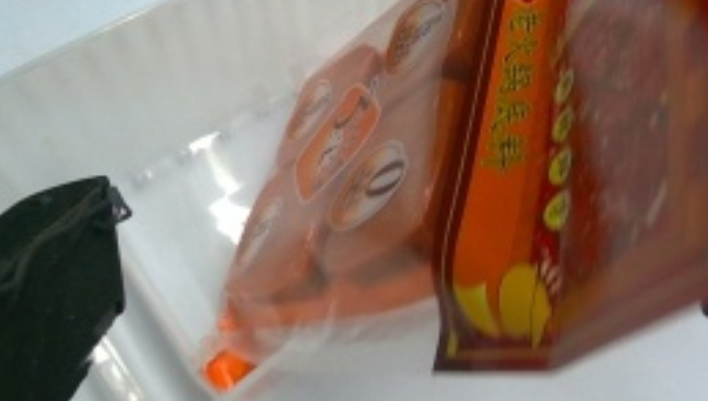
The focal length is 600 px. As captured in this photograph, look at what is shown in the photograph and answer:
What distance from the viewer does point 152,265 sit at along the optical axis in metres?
0.292

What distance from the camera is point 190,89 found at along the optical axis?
296 millimetres

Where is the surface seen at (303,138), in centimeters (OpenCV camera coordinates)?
(-2.3, -2.9, 27.6)

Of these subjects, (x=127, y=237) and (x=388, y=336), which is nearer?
(x=388, y=336)

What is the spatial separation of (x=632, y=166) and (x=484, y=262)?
0.044 metres

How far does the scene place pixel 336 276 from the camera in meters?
0.201

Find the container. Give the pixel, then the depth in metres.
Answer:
(50,149), 0.264 metres

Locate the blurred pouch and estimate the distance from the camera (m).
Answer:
[547, 149], 0.143 m

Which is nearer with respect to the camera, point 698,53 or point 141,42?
point 698,53

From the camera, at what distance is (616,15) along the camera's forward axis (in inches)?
5.21

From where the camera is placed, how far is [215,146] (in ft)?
1.063

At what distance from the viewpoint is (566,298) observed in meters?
0.115

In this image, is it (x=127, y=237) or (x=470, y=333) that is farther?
(x=127, y=237)

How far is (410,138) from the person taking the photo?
0.191 meters

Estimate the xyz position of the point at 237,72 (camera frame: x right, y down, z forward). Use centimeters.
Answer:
(-6.1, -6.7, 31.1)

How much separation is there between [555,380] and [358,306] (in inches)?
4.82

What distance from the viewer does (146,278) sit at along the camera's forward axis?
28.7cm

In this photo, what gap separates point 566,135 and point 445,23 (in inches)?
3.47

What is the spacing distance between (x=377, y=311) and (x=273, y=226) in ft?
0.257
